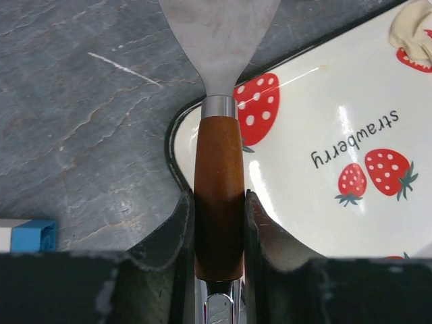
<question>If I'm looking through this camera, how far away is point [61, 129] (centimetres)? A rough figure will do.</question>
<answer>Close to 26 centimetres.</answer>
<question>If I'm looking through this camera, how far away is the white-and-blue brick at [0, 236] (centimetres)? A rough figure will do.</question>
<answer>Close to 22 centimetres.</answer>
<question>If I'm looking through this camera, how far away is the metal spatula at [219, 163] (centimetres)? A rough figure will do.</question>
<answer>Close to 13 centimetres.</answer>
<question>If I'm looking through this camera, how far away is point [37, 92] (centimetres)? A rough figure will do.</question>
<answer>Close to 25 centimetres.</answer>
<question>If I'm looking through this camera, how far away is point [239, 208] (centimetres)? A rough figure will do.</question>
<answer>Close to 13 centimetres.</answer>
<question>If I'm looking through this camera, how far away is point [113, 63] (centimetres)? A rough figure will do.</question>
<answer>Close to 26 centimetres.</answer>
